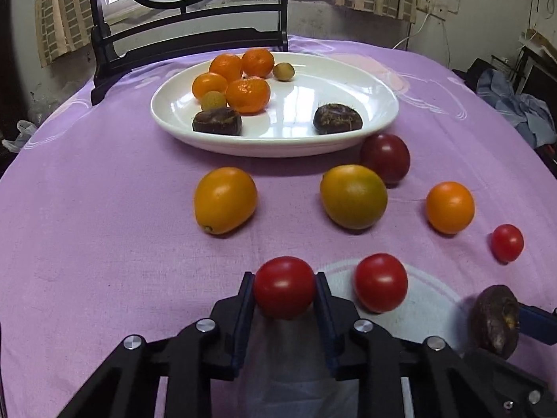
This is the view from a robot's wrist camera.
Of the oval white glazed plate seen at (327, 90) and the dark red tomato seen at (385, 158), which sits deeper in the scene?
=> That's the oval white glazed plate.
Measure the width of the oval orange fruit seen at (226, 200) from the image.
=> My estimate is 3.9 cm.
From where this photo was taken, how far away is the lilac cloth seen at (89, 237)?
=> It's 13.6 cm away.
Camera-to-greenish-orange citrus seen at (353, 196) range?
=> That's 12.9 cm.
